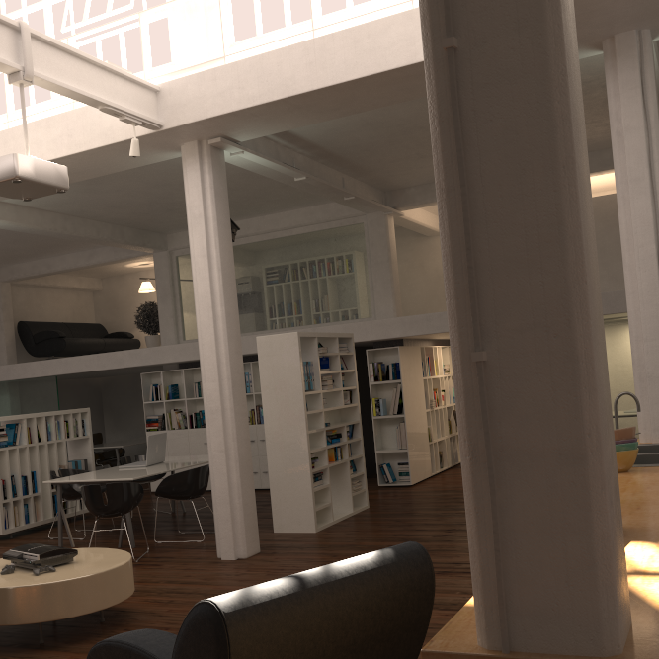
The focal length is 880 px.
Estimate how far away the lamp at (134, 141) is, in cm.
947.3
